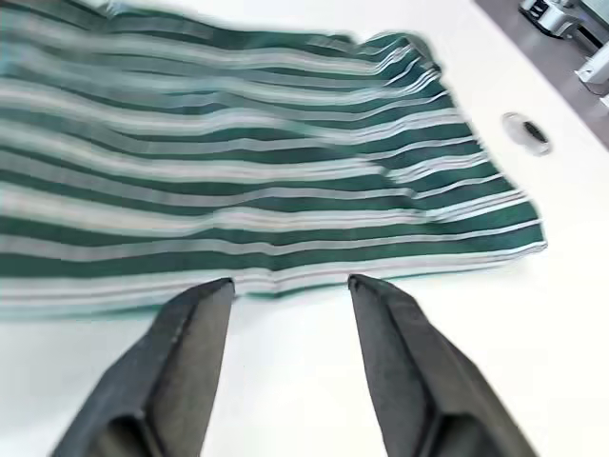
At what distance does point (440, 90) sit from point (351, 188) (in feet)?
0.53

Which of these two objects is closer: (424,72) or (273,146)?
(273,146)

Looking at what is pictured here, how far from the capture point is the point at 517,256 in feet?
0.68

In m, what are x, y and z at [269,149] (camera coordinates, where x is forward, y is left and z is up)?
(0.203, 0.023, 0.070)

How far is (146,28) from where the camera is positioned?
23.0cm

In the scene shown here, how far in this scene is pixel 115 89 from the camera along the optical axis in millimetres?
199

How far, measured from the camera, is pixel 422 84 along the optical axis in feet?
0.92

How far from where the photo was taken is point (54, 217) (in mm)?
141

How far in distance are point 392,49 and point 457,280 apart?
0.797 feet

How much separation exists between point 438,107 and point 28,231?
312 mm

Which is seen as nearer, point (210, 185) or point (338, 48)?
point (210, 185)

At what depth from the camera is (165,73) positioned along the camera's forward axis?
0.22m

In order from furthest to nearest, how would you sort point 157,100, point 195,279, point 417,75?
point 417,75 > point 157,100 > point 195,279

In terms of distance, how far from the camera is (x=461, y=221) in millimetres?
211

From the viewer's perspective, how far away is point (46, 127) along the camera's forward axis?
15.9 centimetres

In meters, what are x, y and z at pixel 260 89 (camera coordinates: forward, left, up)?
(0.237, 0.034, 0.131)

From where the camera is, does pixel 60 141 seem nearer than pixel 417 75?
Yes

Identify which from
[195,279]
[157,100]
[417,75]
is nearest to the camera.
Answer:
[195,279]

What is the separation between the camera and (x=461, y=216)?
0.21m

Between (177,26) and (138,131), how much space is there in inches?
4.86

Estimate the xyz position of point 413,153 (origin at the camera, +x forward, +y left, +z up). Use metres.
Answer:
(0.235, -0.090, 0.077)

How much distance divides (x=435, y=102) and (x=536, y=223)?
14.0cm

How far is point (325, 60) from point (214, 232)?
0.21m
